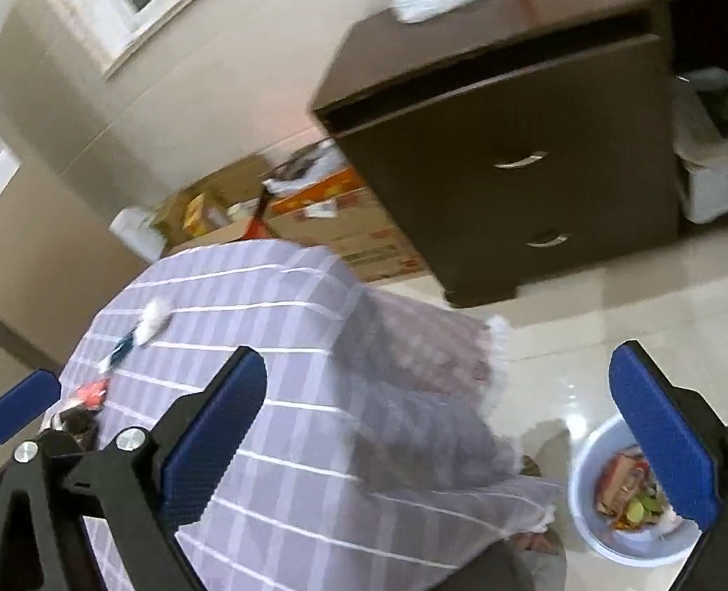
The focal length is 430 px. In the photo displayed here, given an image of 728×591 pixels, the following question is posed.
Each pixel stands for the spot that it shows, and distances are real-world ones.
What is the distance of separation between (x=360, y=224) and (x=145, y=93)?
85.2 cm

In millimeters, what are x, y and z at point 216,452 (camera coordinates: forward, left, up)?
(89, 34, -36)

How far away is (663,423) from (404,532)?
0.596ft

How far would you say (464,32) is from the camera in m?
0.568

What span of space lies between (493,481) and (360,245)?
841 mm

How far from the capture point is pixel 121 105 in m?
1.214

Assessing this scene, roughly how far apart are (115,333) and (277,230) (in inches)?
29.33

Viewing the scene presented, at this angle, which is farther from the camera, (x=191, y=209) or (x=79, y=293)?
(x=191, y=209)

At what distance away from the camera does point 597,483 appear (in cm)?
61.6

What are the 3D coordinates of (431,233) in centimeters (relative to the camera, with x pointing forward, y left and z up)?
(88.1, -13.9, 12.9)

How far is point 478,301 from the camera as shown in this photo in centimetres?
106.7

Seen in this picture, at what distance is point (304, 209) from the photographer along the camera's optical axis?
3.584ft

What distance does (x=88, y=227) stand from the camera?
1.085 metres

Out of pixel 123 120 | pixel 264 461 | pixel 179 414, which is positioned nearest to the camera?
pixel 179 414

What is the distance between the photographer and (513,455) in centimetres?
52.4

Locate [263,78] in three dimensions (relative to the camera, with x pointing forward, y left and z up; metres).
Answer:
(1.077, 0.303, 0.588)

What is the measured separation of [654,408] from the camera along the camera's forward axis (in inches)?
3.10

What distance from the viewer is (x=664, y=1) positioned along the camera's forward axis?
0.378 m

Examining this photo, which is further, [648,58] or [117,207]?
[117,207]

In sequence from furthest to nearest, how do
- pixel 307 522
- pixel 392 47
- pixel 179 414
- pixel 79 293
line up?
1. pixel 79 293
2. pixel 392 47
3. pixel 307 522
4. pixel 179 414

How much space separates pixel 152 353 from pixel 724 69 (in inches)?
50.27

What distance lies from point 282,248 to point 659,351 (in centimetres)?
79.1

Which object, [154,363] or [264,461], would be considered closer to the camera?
[264,461]
